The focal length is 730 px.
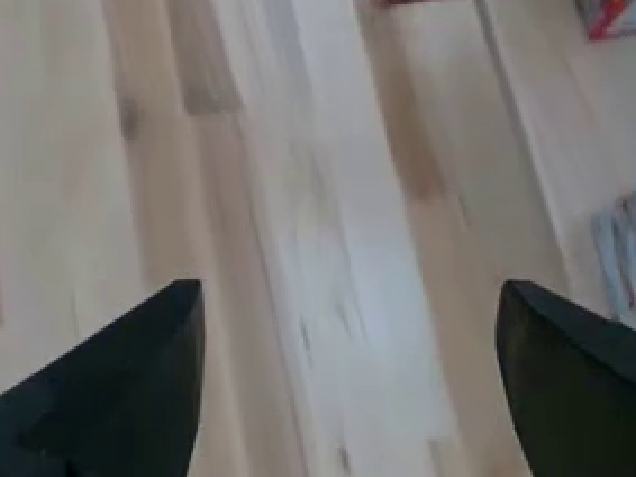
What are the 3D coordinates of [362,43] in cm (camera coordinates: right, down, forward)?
(3.2, -13.9, 51.2)

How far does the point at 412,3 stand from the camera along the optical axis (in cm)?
52.4

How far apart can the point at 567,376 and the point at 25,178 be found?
442 millimetres

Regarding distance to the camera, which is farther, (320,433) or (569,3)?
(320,433)

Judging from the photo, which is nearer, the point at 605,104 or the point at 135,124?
the point at 605,104

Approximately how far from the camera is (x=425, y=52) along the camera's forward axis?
516mm

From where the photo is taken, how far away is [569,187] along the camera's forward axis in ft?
1.126

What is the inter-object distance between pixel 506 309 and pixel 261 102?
40.8 cm

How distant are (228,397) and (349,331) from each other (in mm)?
86

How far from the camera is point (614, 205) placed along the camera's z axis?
0.320 m

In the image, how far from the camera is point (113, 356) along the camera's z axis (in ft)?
0.257

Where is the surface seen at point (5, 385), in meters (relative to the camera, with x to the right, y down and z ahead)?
(-0.190, 0.089, 0.438)

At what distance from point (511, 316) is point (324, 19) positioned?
1.458 ft

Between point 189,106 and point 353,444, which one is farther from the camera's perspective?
point 189,106

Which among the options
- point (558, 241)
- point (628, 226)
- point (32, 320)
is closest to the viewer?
point (628, 226)

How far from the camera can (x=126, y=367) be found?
0.247 ft

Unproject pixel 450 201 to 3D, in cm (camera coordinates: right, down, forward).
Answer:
(8.8, -2.5, 49.3)

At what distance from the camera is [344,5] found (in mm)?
517

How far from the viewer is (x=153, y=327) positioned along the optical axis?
8.7cm

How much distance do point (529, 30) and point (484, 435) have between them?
246 millimetres

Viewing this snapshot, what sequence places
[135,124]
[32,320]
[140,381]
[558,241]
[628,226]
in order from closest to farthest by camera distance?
[140,381] → [628,226] → [558,241] → [32,320] → [135,124]

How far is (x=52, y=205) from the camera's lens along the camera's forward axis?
0.464 meters

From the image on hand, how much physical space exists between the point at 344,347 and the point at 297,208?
95 millimetres
